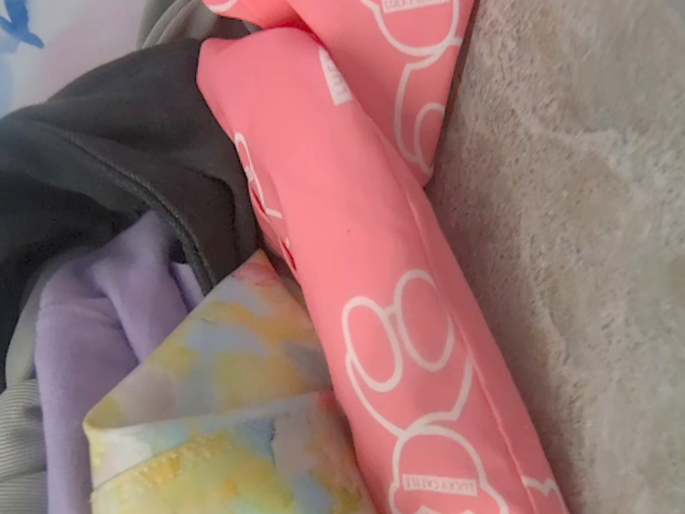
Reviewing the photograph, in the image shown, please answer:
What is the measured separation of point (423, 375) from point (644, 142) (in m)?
0.08

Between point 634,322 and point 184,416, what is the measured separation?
12.0 centimetres

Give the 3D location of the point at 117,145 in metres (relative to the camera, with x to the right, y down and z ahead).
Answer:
(-0.078, -0.034, 0.225)

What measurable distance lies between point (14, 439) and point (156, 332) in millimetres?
51

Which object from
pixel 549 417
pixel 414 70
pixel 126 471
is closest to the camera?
pixel 126 471

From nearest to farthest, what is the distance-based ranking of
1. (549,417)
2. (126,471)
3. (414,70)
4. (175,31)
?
(126,471) → (549,417) → (414,70) → (175,31)

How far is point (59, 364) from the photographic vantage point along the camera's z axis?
0.19 m

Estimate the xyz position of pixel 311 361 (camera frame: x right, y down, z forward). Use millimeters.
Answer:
(-10, 33, 200)

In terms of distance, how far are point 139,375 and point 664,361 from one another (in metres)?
0.14

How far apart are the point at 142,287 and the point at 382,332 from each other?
0.292ft

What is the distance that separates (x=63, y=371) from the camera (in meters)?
0.19

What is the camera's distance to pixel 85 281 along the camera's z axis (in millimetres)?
214

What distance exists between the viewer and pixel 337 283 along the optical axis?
176 mm

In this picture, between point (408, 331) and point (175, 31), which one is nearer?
point (408, 331)

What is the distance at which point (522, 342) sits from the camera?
0.617ft

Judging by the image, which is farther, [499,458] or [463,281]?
[463,281]

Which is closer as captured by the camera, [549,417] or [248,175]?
[549,417]

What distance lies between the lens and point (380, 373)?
6.55 inches

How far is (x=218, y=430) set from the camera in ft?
0.52

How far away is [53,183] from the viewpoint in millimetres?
232

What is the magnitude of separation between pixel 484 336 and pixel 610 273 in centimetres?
3.7

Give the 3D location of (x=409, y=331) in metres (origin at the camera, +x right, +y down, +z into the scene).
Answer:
(0.018, 0.020, 0.165)

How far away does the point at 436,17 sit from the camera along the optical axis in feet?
0.65
